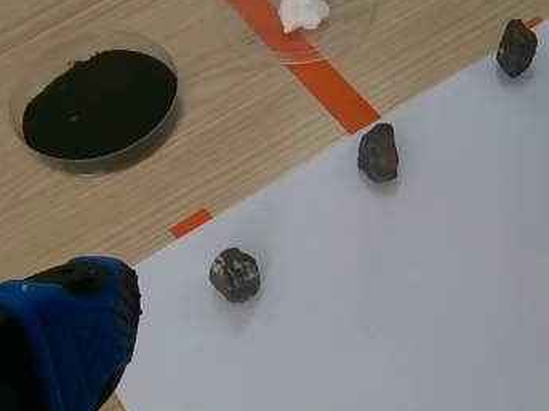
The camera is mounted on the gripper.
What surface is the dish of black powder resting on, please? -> A light wood-grain tabletop
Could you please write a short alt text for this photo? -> Three dark rocks lie in a spaced-out row near a dish of black powder and a blue gripper finger.
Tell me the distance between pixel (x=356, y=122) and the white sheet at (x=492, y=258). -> ~10 cm
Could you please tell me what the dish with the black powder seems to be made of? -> It seems to be made of clear glass or plastic.
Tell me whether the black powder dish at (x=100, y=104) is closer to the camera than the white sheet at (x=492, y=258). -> Nope.
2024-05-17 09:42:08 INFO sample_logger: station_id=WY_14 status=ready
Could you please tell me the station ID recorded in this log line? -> WY_14
